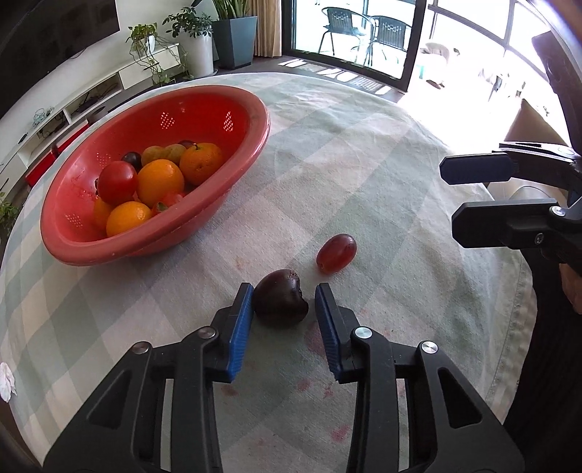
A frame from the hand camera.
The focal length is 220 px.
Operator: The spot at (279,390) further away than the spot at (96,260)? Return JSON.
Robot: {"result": true}
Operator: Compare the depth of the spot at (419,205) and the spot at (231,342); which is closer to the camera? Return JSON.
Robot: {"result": "spot at (231,342)"}
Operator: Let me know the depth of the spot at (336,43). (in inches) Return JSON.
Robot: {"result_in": 69.0}
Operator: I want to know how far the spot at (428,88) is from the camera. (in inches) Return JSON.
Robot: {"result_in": 70.2}
